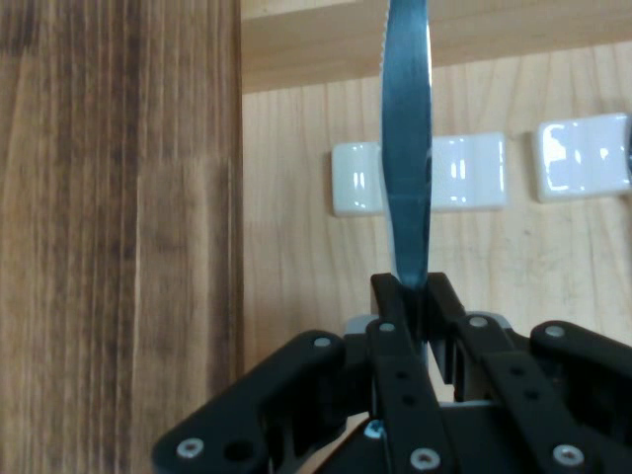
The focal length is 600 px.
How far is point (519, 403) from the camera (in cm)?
10.6
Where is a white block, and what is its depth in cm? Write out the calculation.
Position in the image: (583, 152)
Endpoints: (580, 118), (588, 196)
Apparent span = √((588 - 580)² + (196 - 118)²) = 78 px
True span ≈ 4.4 cm
Depth = focal length × true span / apparent span = 600 × 4.4 / 78 = 33.8 cm
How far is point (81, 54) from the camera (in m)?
0.320
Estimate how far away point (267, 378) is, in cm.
12.7
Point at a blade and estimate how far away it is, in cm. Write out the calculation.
Position in the image: (407, 81)
Endpoints: (381, 144), (431, 144)
Apparent span = 431 - 381 = 50 px
True span ≈ 1.4 cm
Depth = focal length × true span / apparent span = 600 × 1.4 / 50 = 16.8 cm
